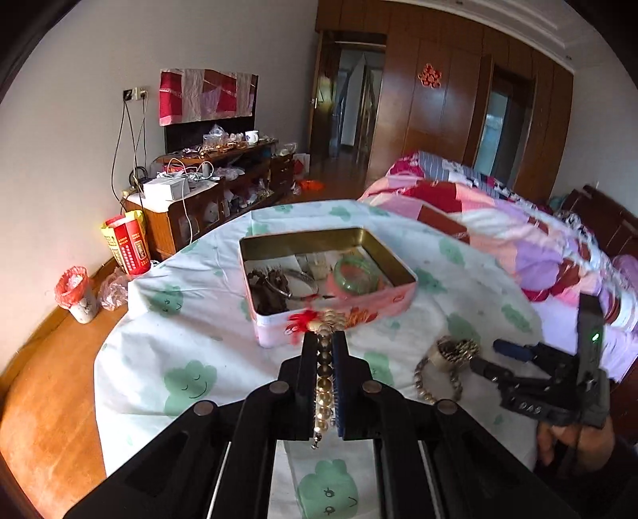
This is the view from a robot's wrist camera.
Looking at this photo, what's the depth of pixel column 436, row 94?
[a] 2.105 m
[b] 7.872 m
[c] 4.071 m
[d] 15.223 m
[a] 2.105 m
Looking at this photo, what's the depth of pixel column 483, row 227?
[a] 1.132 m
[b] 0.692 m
[b] 0.692 m
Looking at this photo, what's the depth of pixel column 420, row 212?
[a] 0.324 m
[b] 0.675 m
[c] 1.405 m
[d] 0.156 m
[b] 0.675 m
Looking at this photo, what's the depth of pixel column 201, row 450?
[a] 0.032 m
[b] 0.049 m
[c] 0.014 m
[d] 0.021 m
[b] 0.049 m
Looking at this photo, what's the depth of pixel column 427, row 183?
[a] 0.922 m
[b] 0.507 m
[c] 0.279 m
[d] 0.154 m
[a] 0.922 m
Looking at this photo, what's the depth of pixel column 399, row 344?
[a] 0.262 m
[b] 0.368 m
[a] 0.262 m
